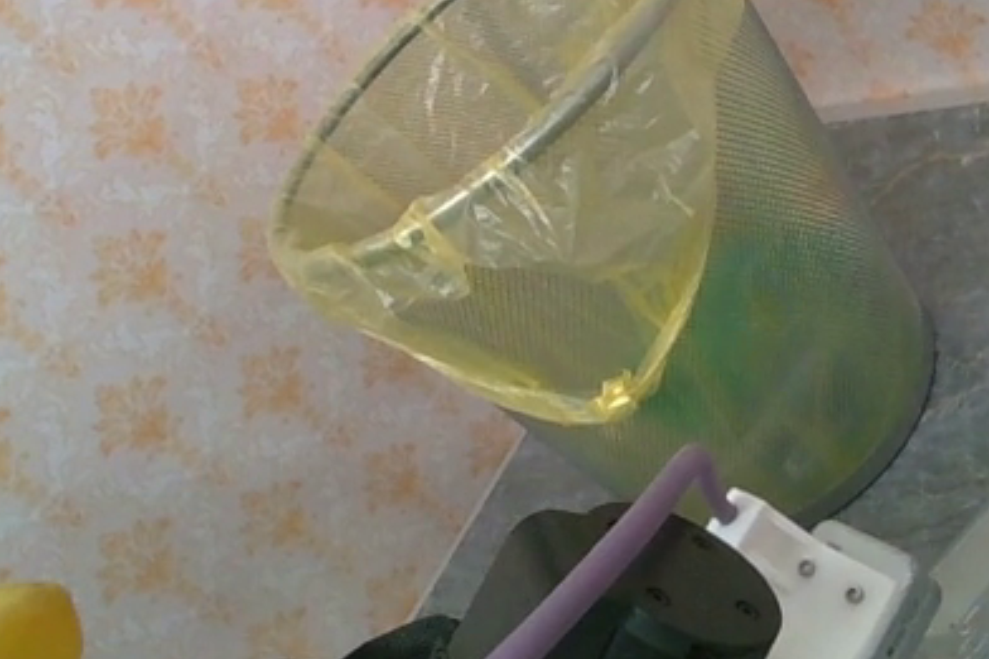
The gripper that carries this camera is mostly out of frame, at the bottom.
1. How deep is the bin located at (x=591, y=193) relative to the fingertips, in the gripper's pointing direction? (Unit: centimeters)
27.1 cm ahead.
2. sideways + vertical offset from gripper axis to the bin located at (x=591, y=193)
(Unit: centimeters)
Go 0.6 cm to the right and 6.5 cm down.
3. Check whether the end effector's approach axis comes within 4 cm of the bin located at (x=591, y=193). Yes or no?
No
